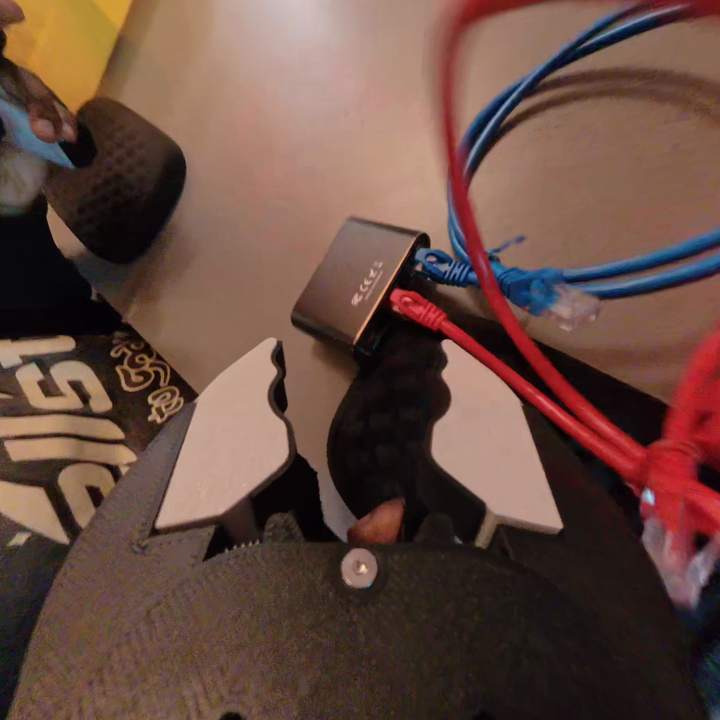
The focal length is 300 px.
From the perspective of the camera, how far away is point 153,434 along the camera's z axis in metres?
0.237

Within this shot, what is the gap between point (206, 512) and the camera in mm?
62

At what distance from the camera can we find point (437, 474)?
2.75 inches

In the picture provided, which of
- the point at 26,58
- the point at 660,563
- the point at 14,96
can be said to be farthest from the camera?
the point at 26,58

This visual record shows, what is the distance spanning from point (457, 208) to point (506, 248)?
0.054 meters

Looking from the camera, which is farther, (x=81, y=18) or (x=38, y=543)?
(x=81, y=18)

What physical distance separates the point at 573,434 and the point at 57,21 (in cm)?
52.9

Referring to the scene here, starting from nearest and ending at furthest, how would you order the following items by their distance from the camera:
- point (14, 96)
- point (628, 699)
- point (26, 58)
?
point (628, 699)
point (14, 96)
point (26, 58)

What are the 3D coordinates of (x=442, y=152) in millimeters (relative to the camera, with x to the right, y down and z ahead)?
(50, -125, 182)

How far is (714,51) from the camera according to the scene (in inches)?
5.51

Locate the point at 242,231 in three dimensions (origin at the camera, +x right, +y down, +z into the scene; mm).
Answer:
(-91, -99, 233)

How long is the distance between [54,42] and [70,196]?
0.478 feet

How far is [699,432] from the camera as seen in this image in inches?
3.80

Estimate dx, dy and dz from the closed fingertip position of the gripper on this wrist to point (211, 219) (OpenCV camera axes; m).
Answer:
(-0.121, -0.107, 0.102)

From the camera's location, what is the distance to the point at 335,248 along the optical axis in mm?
171

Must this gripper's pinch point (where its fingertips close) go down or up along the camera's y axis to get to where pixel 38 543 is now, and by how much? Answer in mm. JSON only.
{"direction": "down", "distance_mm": 106}

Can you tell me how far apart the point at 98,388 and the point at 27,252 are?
14.3 centimetres

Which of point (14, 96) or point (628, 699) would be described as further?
point (14, 96)

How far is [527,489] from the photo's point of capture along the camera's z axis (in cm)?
6.7

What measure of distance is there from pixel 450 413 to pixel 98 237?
337 mm

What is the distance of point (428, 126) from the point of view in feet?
0.614

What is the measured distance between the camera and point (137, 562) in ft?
0.176

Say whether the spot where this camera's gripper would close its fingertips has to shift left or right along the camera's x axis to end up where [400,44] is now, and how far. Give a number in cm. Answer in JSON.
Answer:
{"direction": "right", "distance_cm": 2.7}

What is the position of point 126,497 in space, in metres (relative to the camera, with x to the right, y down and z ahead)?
(-0.049, 0.029, 0.064)

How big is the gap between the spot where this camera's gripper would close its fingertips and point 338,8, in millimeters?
265

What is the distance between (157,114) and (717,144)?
0.408 meters

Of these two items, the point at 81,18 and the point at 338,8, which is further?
the point at 81,18
